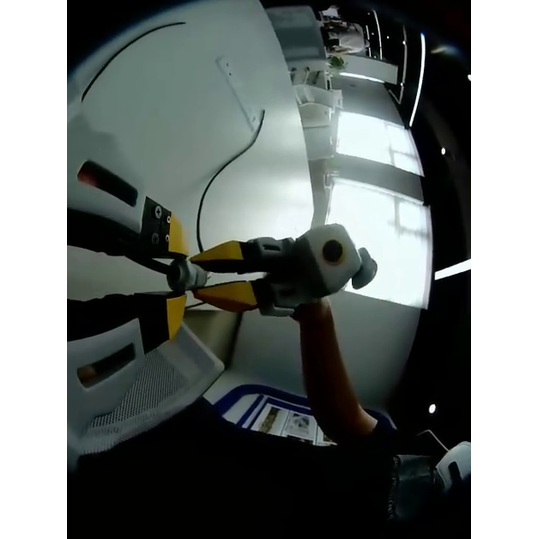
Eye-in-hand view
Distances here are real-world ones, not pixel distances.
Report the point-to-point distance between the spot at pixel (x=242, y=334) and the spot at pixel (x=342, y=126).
roughly 16.4 feet
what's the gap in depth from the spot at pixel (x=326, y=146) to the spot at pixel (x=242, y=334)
roughly 3.1 feet
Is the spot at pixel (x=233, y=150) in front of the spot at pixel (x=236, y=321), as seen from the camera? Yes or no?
yes
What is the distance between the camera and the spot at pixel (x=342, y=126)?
roughly 10.3 feet
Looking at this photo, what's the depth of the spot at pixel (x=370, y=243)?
roughly 7.8 feet
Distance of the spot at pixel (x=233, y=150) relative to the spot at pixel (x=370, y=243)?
roughly 8.3 feet
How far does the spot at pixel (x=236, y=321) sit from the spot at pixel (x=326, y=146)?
roughly 8.4 feet
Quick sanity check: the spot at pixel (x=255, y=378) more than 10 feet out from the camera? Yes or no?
no
